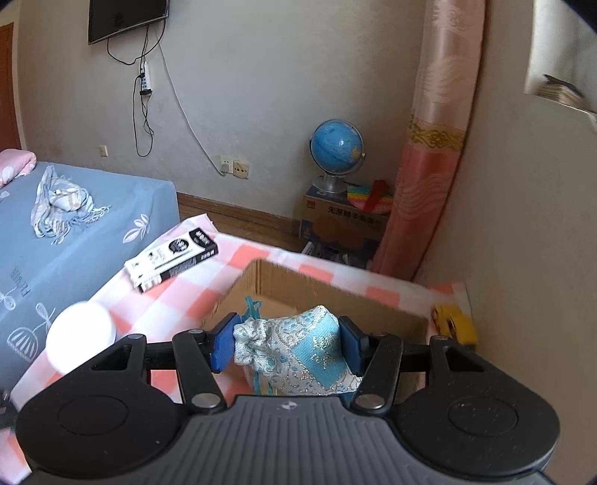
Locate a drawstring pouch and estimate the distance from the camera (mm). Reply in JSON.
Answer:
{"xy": [299, 350], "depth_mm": 118}

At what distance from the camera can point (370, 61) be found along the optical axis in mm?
856

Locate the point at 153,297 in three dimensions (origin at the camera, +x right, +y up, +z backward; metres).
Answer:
(-0.203, -0.064, -0.384)

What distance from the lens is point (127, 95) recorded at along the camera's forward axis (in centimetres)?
125.9

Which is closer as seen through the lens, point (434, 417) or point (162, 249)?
point (434, 417)

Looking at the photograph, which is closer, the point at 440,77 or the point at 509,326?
the point at 509,326

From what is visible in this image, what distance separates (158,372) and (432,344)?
0.315m

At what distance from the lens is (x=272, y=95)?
107.1 centimetres

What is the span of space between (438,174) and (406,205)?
0.133 metres

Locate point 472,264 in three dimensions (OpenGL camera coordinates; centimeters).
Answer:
(34.7, -1.7, -44.0)

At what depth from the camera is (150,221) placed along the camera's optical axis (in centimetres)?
82.7

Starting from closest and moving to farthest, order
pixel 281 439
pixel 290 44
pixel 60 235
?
pixel 281 439 < pixel 60 235 < pixel 290 44

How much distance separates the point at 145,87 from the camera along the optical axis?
3.854 feet

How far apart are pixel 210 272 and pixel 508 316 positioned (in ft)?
1.461

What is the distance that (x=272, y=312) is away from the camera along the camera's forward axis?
37.0 cm

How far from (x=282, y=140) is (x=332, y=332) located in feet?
3.944

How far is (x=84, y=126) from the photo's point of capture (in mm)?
1502

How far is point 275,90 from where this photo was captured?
1.056m
